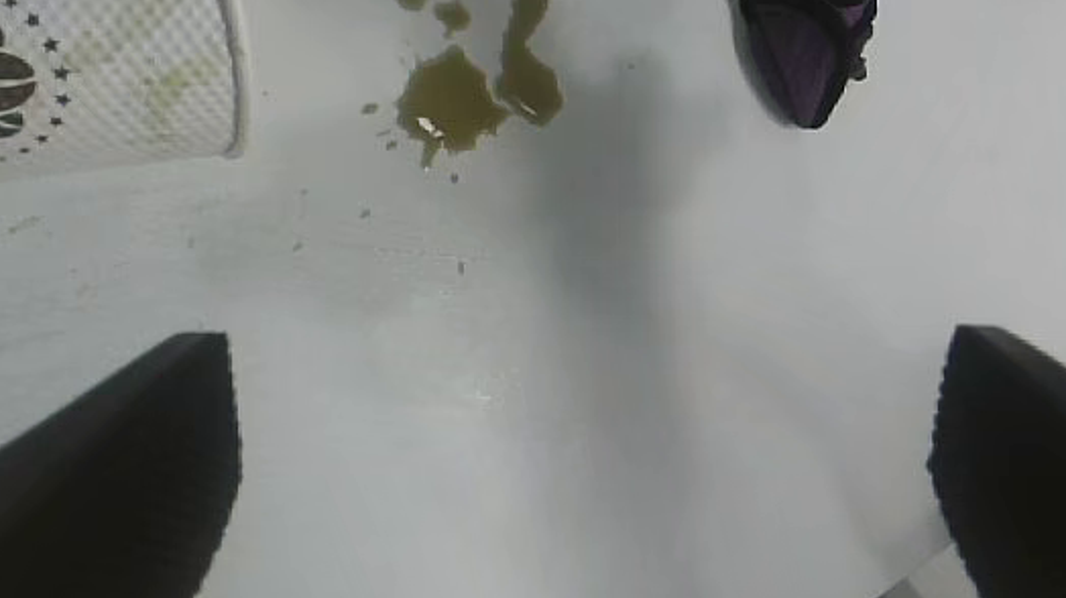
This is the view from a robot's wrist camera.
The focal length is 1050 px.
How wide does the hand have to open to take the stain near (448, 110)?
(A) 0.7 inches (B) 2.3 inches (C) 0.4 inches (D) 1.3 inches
D

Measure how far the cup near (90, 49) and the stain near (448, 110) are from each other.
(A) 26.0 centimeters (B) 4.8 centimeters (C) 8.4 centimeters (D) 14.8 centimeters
D

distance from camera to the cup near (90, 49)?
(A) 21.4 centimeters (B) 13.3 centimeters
A

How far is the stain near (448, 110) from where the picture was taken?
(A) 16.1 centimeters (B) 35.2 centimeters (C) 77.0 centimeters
B

